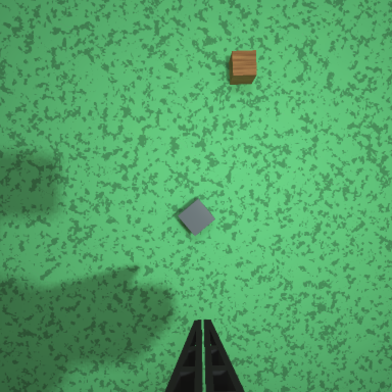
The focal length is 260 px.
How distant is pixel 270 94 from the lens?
37.8cm

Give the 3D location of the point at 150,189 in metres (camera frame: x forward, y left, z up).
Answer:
(0.384, 0.066, 0.010)

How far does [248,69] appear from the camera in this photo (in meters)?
0.34

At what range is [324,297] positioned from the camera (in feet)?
1.29

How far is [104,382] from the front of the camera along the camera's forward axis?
15.62 inches

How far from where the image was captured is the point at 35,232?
0.39m

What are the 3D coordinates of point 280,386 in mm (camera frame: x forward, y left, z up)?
(399, -130, -294)

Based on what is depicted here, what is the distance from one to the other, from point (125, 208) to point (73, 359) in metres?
0.24

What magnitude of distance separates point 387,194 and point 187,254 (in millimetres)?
316

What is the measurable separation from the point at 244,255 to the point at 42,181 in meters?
0.31

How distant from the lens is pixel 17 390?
396 millimetres

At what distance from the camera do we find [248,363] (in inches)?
15.62

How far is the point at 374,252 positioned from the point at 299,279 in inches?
4.86

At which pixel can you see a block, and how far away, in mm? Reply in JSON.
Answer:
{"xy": [242, 67], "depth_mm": 344}

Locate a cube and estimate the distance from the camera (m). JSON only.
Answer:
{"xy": [196, 216], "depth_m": 0.350}

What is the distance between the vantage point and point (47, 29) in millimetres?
372
